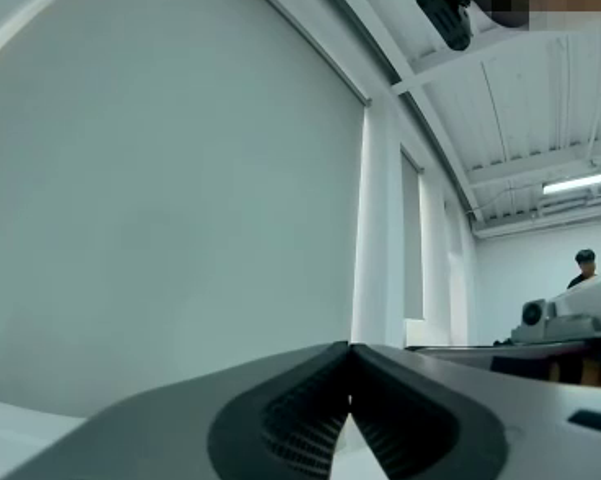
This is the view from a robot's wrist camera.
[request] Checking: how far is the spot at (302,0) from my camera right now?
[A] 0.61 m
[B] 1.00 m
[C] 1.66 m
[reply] B
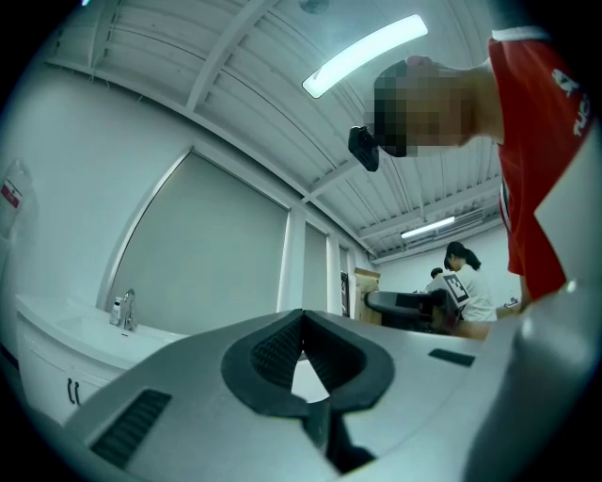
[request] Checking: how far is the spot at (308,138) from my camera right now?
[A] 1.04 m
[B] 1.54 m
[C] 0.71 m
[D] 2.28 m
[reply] B
